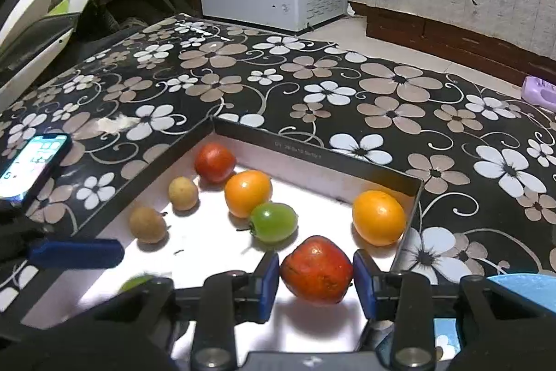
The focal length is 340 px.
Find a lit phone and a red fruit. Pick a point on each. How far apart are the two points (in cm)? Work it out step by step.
Lit phone: at (32, 166), depth ≈ 27.0 cm
Red fruit: at (316, 271), depth ≈ 13.1 cm
Difference in the image plane ≈ 30.1 cm
Depth difference = 27.0 − 13.1 = 13.9 cm
Straight-line distance = √(difference in the image plane² + depth difference²) = √(30.1² + 13.9²) = 33.2 cm
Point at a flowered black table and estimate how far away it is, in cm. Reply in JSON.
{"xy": [401, 85], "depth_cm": 40.1}
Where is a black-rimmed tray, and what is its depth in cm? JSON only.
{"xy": [322, 159], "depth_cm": 24.0}
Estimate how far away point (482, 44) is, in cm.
141.8
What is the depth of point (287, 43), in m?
0.495
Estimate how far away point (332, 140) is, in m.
0.318
